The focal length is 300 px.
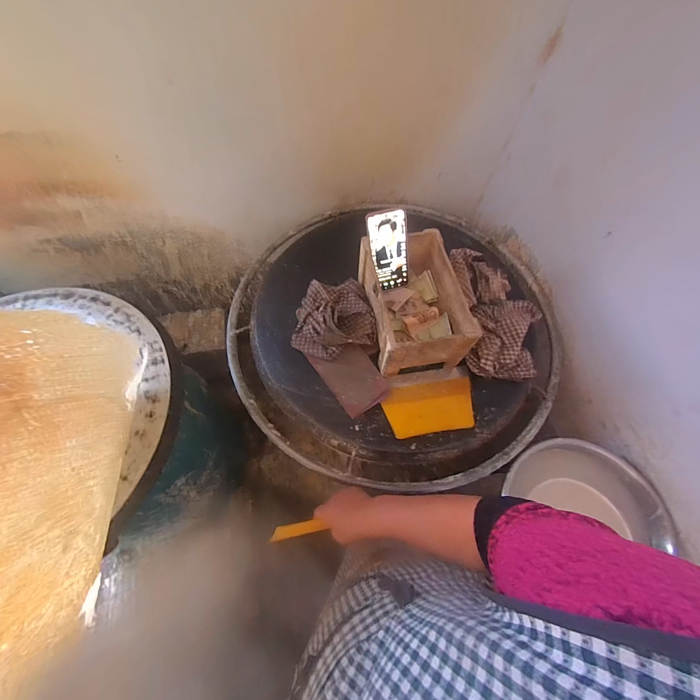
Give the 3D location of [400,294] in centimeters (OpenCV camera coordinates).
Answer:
(10.7, -11.8, 64.4)

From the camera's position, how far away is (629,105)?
19.24 inches

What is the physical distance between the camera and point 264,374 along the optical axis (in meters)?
0.636

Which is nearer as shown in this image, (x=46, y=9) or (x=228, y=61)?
(x=46, y=9)

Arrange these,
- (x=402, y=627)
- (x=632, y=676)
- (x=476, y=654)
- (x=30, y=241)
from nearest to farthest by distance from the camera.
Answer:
(x=632, y=676) → (x=476, y=654) → (x=402, y=627) → (x=30, y=241)

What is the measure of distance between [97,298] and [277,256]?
0.435 m

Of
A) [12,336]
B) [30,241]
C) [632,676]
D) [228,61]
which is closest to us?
[632,676]

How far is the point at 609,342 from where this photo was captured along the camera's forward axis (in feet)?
2.053

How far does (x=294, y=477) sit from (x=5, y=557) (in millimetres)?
1009

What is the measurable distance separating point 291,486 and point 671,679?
125.6 centimetres

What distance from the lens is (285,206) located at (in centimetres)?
87.9

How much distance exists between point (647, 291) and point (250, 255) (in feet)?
3.260

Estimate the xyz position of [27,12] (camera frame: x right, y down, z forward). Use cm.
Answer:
(-51.7, -54.0, 48.7)

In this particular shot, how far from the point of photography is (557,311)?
0.760 metres

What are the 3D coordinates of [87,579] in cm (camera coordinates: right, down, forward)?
(-34.3, 29.9, 39.7)

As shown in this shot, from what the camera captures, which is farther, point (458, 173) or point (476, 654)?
point (458, 173)

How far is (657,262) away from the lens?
1.550 feet

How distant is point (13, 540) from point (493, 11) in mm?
1154

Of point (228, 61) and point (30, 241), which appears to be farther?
point (30, 241)

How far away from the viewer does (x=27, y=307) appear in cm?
70.6

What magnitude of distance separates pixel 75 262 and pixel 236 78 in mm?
720

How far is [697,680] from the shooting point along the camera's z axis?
4.60 inches

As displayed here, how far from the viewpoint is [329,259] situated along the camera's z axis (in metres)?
0.792
